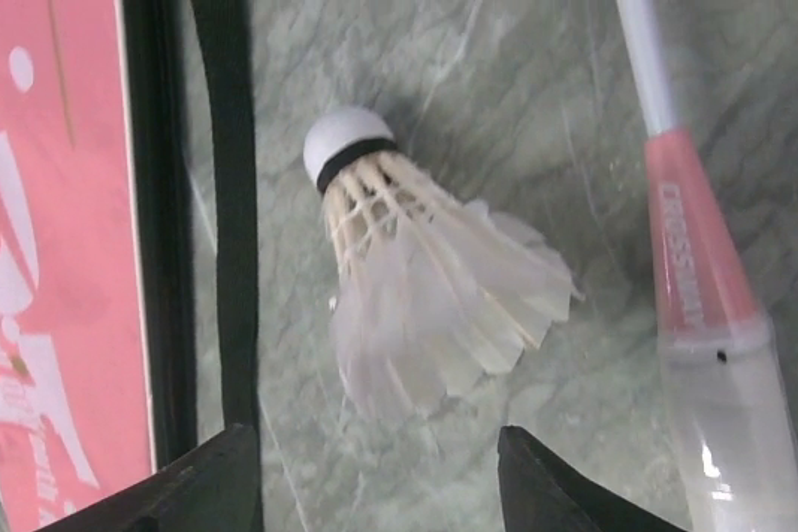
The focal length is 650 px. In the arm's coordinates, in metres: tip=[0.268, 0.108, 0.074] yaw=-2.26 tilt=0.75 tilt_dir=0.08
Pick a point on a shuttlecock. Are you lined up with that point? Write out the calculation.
Shuttlecock: at (455, 280)
Where the gripper would land if lowered vertically: (495, 355)
Offset right in the picture ≈ 0.011 m (measured parallel to the ground, though from here the point appears left of the landing spot)
Offset up in the picture ≈ 0.035 m
Picture right, in the arm's axes = (cos(yaw), sin(yaw)) = (cos(-2.26), sin(-2.26)) = (-0.636, -0.772)
Picture up, in the arm's axes = (-sin(yaw), cos(yaw)) = (0.772, -0.636)
Move = offset right × picture right + offset up × picture up = 0.011 × (-0.636, -0.772) + 0.035 × (0.772, -0.636) = (0.020, -0.031) m
Goal = tip + move = (0.268, 0.108) + (0.020, -0.031) = (0.288, 0.077) m
Length of the move = √(0.020² + (-0.031)²) = 0.037 m
Lined up (within 0.02 m)? 0.037 ≥ 0.02, so no
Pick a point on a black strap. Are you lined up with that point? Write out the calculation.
Black strap: at (239, 290)
Where the gripper would land if lowered vertically: (495, 355)
Offset right in the picture ≈ -0.105 m
Offset up in the picture ≈ 0.007 m
Picture right, in the arm's axes = (cos(yaw), sin(yaw)) = (cos(-2.26), sin(-2.26)) = (-0.636, -0.772)
Picture up, in the arm's axes = (-sin(yaw), cos(yaw)) = (0.772, -0.636)
Move = offset right × picture right + offset up × picture up = -0.105 × (-0.636, -0.772) + 0.007 × (0.772, -0.636) = (0.072, 0.077) m
Goal = tip + move = (0.268, 0.108) + (0.072, 0.077) = (0.340, 0.185) m
Length of the move = √(0.072² + 0.077²) = 0.105 m
Lined up (within 0.02 m)? 0.105 ≥ 0.02, so no
